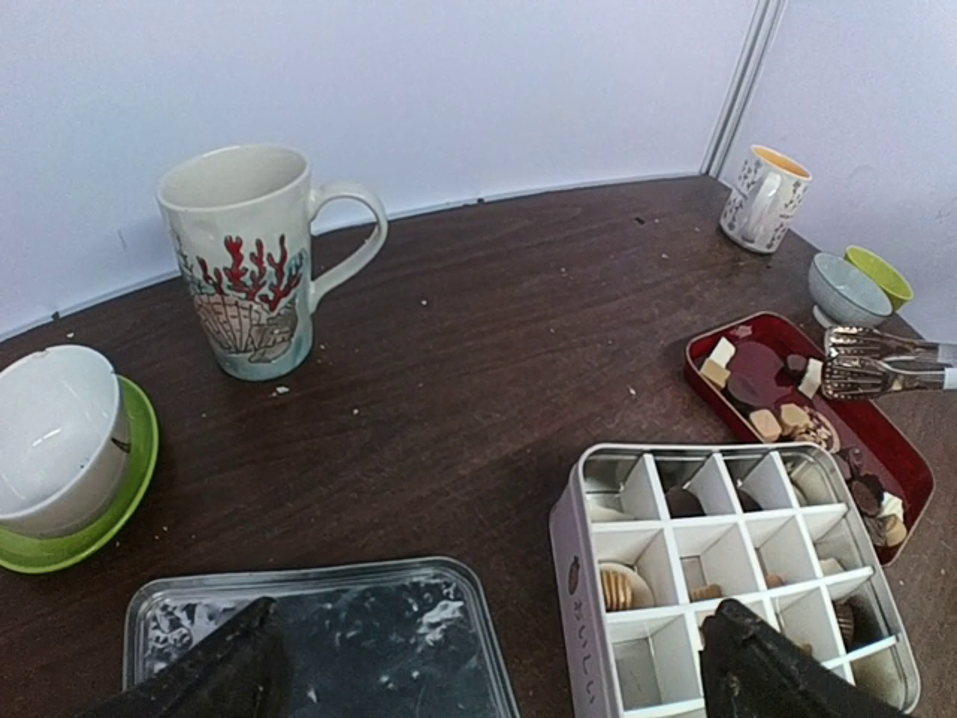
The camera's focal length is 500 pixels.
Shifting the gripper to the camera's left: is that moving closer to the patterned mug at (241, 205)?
yes
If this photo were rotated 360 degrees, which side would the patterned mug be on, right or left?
left
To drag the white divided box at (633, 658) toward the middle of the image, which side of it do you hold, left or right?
left
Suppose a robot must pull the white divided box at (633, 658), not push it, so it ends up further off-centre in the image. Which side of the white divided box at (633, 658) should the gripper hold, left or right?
right
